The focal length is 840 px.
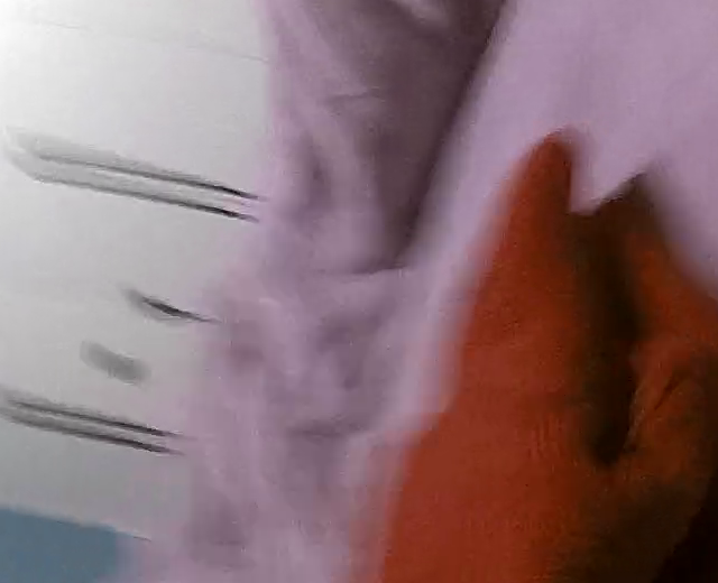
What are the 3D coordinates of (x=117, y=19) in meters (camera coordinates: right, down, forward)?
(-0.655, -0.727, 2.070)

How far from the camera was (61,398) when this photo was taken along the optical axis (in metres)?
2.511

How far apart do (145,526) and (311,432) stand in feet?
7.129

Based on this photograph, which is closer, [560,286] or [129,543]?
[560,286]

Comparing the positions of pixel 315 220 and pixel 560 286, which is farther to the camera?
pixel 315 220

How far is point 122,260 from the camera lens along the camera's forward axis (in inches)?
91.87

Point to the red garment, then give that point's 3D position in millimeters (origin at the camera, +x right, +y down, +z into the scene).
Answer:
(552, 413), at (37, 23, 154)

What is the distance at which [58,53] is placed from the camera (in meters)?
2.100

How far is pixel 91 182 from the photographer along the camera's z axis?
2244mm

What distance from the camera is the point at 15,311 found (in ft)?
7.858

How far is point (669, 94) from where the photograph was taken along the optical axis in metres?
0.266

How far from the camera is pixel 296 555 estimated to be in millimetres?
779

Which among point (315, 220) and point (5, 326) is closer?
point (315, 220)

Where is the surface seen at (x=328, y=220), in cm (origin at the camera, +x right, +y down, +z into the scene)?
(-2.6, -5.8, 68.1)

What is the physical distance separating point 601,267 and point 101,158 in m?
2.199

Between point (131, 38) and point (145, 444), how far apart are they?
123.7 centimetres

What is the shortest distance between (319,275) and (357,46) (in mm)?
200

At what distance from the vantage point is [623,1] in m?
0.332
